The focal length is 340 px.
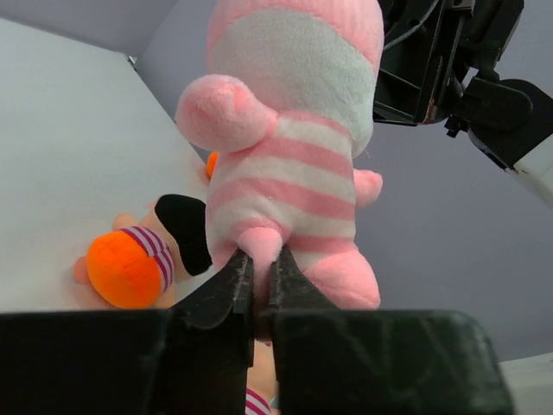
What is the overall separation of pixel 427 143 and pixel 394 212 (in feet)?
0.443

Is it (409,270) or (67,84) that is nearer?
(67,84)

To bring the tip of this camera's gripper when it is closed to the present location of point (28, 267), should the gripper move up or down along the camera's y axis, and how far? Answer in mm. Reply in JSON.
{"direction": "down", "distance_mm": 38}

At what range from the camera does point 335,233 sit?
14.9cm

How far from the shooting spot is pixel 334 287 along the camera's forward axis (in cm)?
14.6

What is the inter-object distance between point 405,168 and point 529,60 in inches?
9.04

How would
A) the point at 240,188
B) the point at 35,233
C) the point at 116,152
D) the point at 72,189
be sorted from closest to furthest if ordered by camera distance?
the point at 240,188 → the point at 35,233 → the point at 72,189 → the point at 116,152

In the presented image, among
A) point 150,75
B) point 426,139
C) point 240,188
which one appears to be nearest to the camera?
point 240,188

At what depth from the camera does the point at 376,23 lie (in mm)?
151

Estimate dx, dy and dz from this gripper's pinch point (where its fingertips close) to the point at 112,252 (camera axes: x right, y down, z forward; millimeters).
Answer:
(-160, 23, 186)

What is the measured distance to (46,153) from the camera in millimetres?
425

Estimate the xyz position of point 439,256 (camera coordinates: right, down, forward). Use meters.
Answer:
(0.293, 0.080, 0.613)

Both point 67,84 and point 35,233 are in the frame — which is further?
point 67,84

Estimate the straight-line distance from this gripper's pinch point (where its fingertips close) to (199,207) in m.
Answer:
0.298

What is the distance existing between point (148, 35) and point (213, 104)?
0.757 meters

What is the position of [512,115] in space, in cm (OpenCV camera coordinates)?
(19.0, -7.9, 27.1)

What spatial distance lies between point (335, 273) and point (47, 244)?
1.116ft

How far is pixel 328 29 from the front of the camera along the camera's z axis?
140 mm

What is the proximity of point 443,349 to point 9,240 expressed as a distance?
0.409 m

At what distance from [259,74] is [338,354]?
0.432 feet

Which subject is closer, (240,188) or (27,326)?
(27,326)

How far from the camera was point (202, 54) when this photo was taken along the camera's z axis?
71.8cm

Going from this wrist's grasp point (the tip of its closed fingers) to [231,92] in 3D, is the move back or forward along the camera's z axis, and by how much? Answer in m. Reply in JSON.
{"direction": "back", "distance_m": 0.029}

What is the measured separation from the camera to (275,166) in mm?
135

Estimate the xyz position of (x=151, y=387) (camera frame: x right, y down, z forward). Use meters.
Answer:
(-0.013, 0.018, 0.035)

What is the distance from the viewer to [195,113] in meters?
0.121

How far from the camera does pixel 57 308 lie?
32.3 cm
